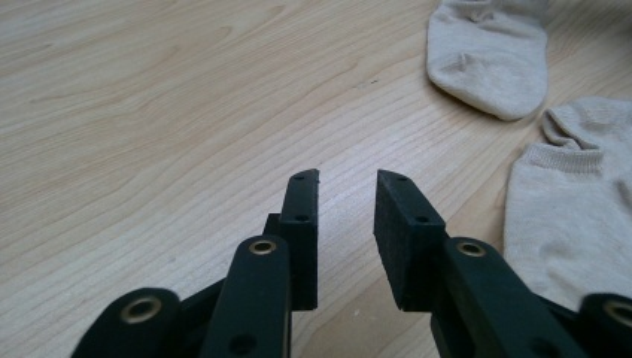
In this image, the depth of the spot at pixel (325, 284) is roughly 14.3 centimeters.
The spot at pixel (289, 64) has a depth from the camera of 22.5 centimeters.
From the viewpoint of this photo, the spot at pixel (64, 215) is 16.0 centimeters away.
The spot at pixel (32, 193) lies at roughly 16.7 centimeters from the camera.
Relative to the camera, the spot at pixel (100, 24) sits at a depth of 25.1 centimeters.
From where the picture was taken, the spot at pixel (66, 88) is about 21.0 centimeters away.
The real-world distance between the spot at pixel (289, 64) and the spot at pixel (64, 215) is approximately 15.9 centimeters.
